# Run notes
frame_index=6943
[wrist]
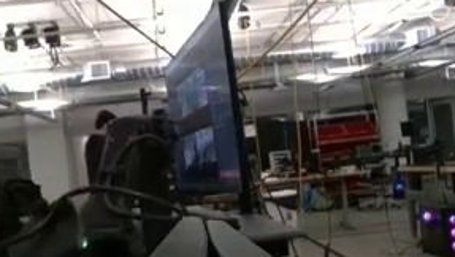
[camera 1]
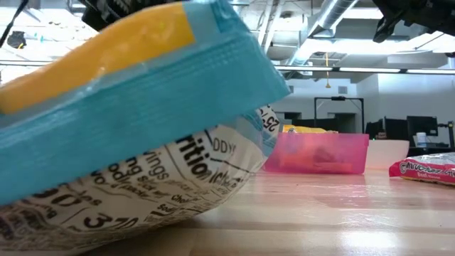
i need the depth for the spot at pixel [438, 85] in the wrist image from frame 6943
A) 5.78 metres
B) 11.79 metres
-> A
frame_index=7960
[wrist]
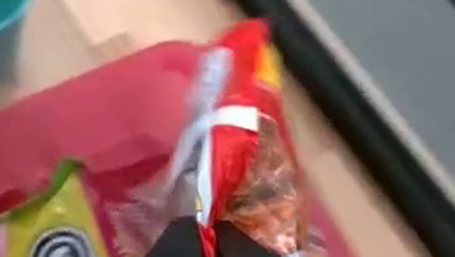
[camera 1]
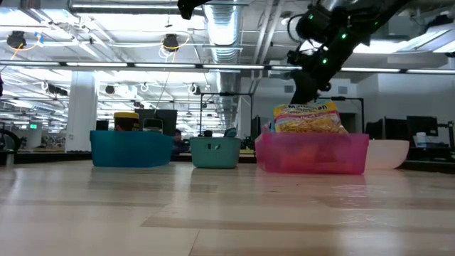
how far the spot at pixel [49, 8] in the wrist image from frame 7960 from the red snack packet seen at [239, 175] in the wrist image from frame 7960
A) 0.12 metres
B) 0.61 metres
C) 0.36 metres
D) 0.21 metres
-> D
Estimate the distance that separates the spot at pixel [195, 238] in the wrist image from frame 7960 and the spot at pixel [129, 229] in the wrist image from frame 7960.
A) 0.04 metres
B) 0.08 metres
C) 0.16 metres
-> B
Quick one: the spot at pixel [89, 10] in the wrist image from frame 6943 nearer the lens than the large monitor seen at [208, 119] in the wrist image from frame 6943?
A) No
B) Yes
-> A
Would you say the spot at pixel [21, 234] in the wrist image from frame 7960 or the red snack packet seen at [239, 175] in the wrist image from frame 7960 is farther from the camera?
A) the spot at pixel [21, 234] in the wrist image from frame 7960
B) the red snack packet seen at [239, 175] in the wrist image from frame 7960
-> A
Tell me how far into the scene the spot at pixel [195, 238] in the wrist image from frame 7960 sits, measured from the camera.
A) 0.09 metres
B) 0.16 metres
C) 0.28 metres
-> A
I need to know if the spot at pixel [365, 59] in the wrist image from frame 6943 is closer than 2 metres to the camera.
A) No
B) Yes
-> A
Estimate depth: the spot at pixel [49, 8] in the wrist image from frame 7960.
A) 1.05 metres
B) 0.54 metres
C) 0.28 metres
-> C
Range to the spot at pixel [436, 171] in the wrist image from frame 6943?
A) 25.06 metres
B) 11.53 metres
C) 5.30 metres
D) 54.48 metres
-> C
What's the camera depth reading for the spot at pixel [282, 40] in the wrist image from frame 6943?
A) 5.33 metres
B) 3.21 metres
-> A
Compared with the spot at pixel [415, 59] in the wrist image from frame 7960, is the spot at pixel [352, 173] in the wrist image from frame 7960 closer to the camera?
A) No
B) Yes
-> B
